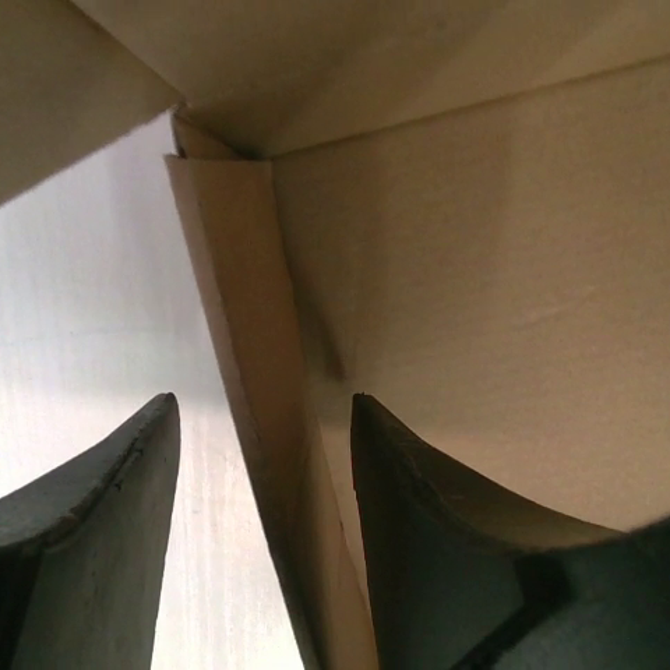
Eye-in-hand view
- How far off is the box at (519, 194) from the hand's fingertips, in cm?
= 7.9
